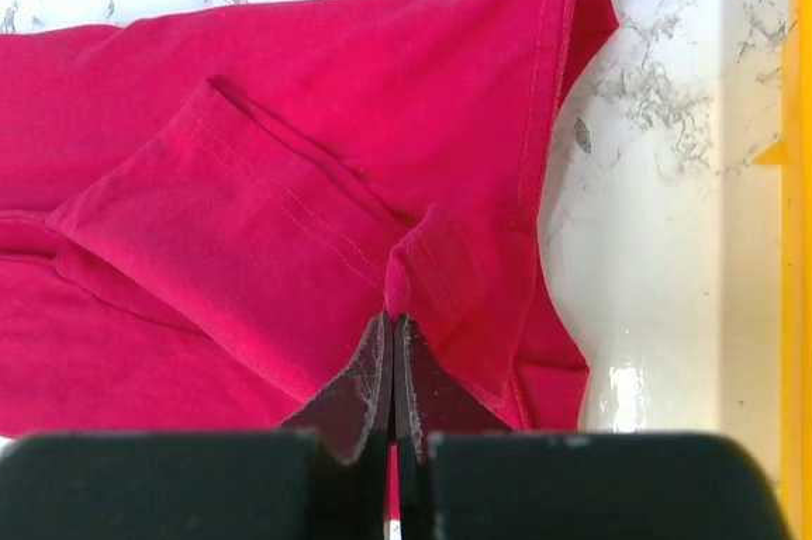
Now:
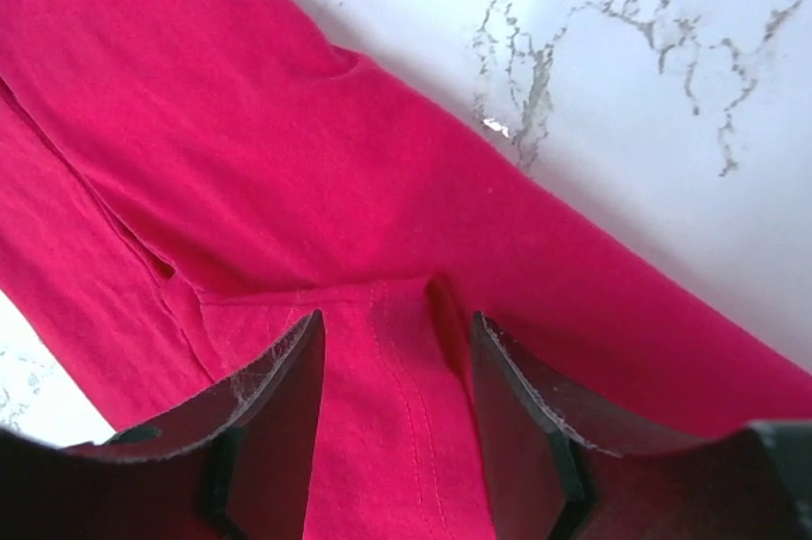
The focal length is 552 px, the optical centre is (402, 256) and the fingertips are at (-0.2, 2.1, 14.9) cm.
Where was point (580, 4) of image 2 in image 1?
out of view
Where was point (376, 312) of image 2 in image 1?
[183, 118]
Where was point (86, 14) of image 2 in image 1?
out of view
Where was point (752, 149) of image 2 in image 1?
out of view
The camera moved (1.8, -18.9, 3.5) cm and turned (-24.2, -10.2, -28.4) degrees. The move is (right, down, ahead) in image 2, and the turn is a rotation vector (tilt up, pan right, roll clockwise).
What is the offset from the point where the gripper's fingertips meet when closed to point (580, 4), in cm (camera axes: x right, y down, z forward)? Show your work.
Match in image 1: out of view, so can't triangulate
Depth ≈ 14.3 cm
Right of the camera = (x - centre x) * depth / focal length = (580 - 402) * 14.3 / 552 = 4.6 cm
Down from the camera = (y - centre y) * depth / focal length = (4 - 256) * 14.3 / 552 = -6.5 cm
Offset = (right, down, depth) - fingertips = (4.6, -6.5, 14.3) - (-0.2, 2.1, 14.9) = (4.8, -8.6, -0.6) cm
Between the fingers? no
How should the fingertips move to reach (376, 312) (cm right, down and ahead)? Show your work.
Match in image 1: (183, 118)
Lens distortion: small
Without the rotation = (183, 118) rotated by (24.2, 10.2, 28.4) degrees = (421, -247)
Shift in y = -247 - 312 = -559 px
Pixels from centre = -247 - 256 = -503 px
Depth = (focal length * move down - pixels from centre * move ahead) / shift = (552 * (-18.9) - (-503) * 3.5) / (-559) = (-10432.8 - (-1760.5)) / (-559) = -8672.3 / (-559) = 15.5 cm
Right of the camera = (x - centre x) * depth / focal length = (376 - 402) * 15.5 / 552 = -0.7 cm
Down from the camera = (y - centre y) * depth / focal length = (312 - 256) * 15.5 / 552 = 1.6 cm
Offset = (right, down, depth) - fingertips = (-0.7, 1.6, 15.5) - (-0.2, 2.1, 14.9) = (-0.5, -0.5, 0.6) cm
Between the fingers? maybe
